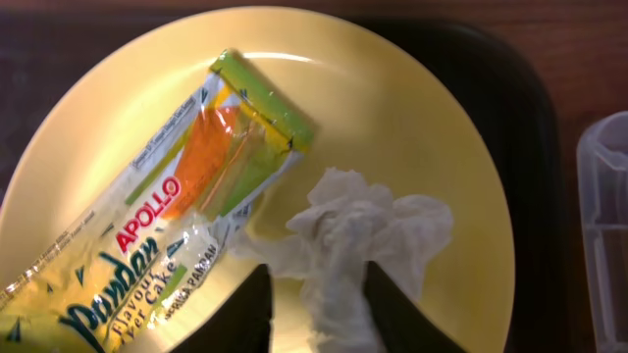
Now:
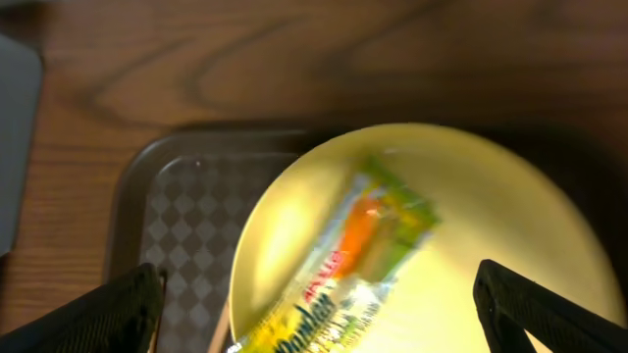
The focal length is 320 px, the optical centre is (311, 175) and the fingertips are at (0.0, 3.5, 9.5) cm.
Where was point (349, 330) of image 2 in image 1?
[173, 286]
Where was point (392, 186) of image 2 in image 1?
[253, 93]
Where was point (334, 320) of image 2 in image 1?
[156, 272]
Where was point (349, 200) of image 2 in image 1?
[193, 109]
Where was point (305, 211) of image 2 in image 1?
[137, 122]
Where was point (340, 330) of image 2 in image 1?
[161, 287]
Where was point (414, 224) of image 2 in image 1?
[279, 142]
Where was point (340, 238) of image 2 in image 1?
[176, 160]
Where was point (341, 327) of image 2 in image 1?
[164, 282]
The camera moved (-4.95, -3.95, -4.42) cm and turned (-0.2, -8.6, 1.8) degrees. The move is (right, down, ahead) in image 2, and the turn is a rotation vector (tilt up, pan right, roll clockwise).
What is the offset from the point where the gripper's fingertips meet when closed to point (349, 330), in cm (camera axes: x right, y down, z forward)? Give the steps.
In image 1: (173, 286)
Lens distortion: small
Without the rotation = (173, 286) rotated by (0.2, 8.6, -1.8) degrees = (230, 283)
Disparity in x = 230 - 349 = -119 px
Pixels from centre = 230 - 311 = -81 px
Depth = (focal length * move right - pixels from centre * move ahead) / disparity = (320 * (-4.95) - (-81) * (-4.42)) / (-119) = (-1584 - 358.02) / (-119) = -1942.02 / (-119) = 16.3 cm
Right of the camera = (x - centre x) * depth / focal length = (349 - 311) * 16.3 / 320 = 1.9 cm
Down from the camera = (y - centre y) * depth / focal length = (330 - 175) * 16.3 / 320 = 7.9 cm
From the fingertips = (right, down, depth) - fingertips = (1.9, 7.9, 16.3) - (0.0, 3.5, 9.5) = (1.9, 4.4, 6.8) cm
Would the fingertips close on that exact spot? no
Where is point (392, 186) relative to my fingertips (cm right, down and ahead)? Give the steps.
In image 1: (253, 93)
Lens distortion: small
Without the rotation = (253, 93) rotated by (0.2, 8.6, -1.8) degrees = (299, 94)
Disparity in x = 299 - 392 = -93 px
Pixels from centre = 299 - 311 = -12 px
Depth = (focal length * move right - pixels from centre * move ahead) / disparity = (320 * (-4.95) - (-12) * (-4.42)) / (-93) = (-1584 - 53.04) / (-93) = -1637.04 / (-93) = 17.6 cm
Right of the camera = (x - centre x) * depth / focal length = (392 - 311) * 17.6 / 320 = 4.5 cm
Down from the camera = (y - centre y) * depth / focal length = (186 - 175) * 17.6 / 320 = 0.6 cm
From the fingertips = (right, down, depth) - fingertips = (4.5, 0.6, 17.6) - (0.0, 3.5, 9.5) = (4.5, -2.9, 8.1) cm
Would the fingertips close on that exact spot? no
